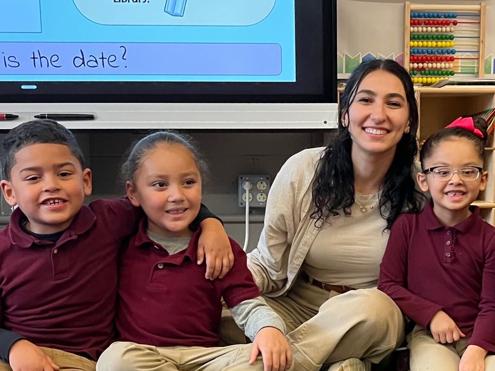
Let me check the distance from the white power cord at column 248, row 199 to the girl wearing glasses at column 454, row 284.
3.0 feet

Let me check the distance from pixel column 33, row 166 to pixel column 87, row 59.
2.1 feet

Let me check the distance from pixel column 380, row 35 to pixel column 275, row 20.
1.6 feet

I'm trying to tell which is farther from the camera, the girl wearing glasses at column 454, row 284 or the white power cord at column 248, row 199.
the white power cord

